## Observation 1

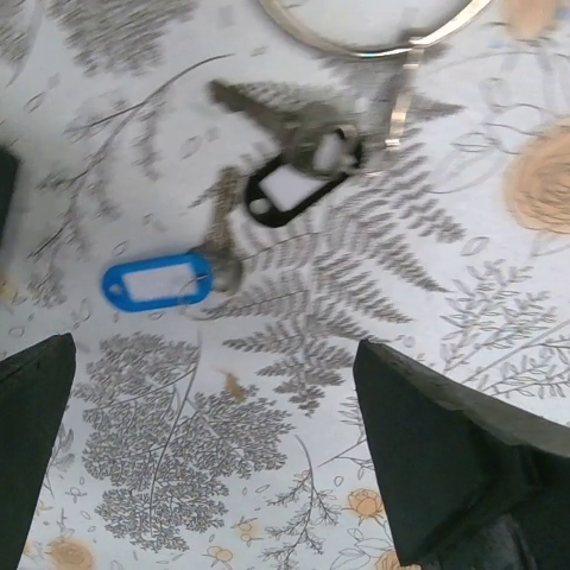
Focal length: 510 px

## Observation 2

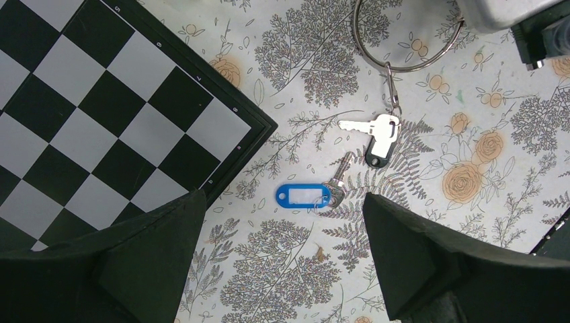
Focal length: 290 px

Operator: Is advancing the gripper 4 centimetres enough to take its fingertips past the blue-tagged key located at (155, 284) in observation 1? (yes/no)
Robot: No.
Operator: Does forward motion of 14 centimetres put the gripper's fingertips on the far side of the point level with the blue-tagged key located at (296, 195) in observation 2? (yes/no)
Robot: Yes.
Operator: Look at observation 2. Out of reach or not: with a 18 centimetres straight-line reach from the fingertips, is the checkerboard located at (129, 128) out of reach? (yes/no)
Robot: No.
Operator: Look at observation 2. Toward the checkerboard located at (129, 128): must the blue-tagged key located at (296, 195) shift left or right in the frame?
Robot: Left.
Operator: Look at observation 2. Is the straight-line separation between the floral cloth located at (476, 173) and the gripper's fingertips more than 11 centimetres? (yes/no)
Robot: Yes.
